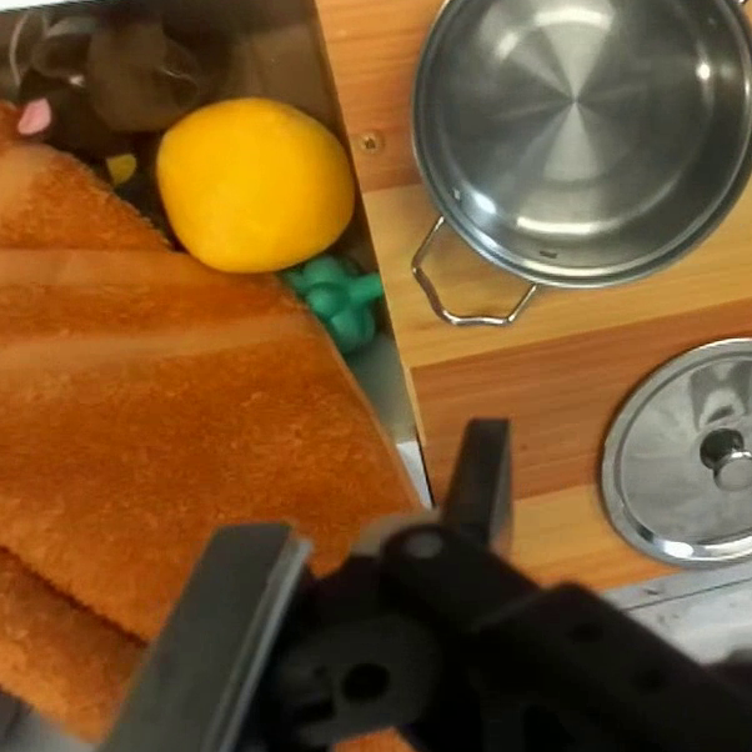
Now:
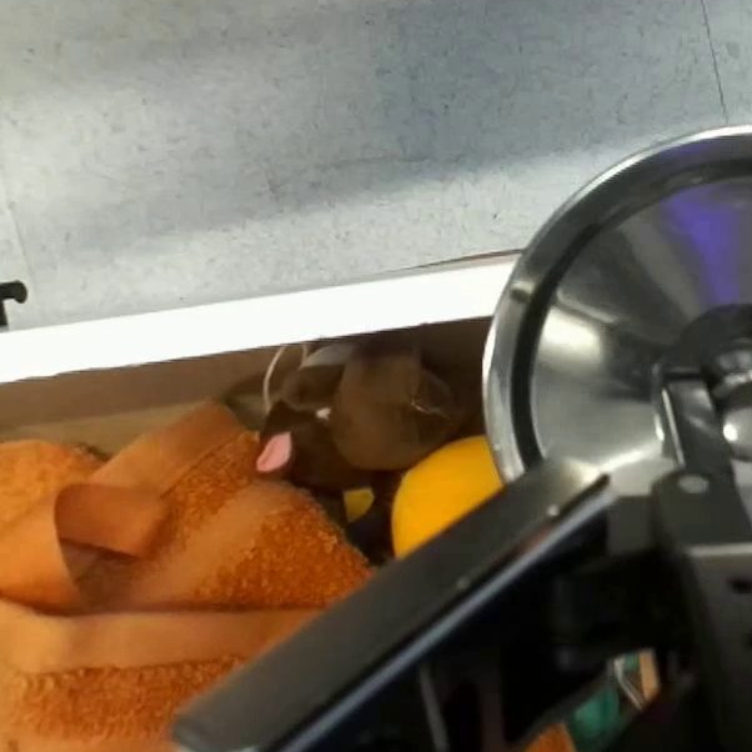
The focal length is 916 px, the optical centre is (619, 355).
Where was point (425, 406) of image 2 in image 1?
[175, 71]
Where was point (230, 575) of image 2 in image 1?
[12, 222]
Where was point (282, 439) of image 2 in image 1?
[40, 104]
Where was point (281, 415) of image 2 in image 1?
[35, 82]
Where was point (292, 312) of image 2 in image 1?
out of view
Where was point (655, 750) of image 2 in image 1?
on the gripper
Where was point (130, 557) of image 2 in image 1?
out of view
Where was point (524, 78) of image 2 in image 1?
out of view
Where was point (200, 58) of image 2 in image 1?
out of view
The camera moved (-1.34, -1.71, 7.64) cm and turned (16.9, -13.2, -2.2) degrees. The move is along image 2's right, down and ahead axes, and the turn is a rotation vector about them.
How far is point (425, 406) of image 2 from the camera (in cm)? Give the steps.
Match in image 1: (175, 71)
Lens distortion: small
With the camera's turn undone = (175, 71) rotated by (-16.9, 13.2, 2.2) degrees = (432, 350)
Shift in y = 350 - 406 = -56 px
Pixels from centre = 350 - 355 = -5 px
Depth = (focal length · move down - pixels from centre · move ahead) / shift = (916 · (-1.71) - (-5) · 7.64) / (-56) = (-1566.36 - (-38.2)) / (-56) = -1528.16 / (-56) = 27.3 cm
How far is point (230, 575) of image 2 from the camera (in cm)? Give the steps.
Match in image 1: (12, 222)
Lens distortion: small
With the camera's turn undone = (12, 222) rotated by (-16.9, 13.2, 2.2) degrees = (281, 478)
Shift in y = 478 - 575 = -97 px
Pixels from centre = 478 - 355 = 123 px
Depth = (focal length · move down - pixels from centre · move ahead) / shift = (916 · (-1.71) - 123 · 7.64) / (-97) = (-1566.36 - 939.72) / (-97) = -2506.08 / (-97) = 25.8 cm
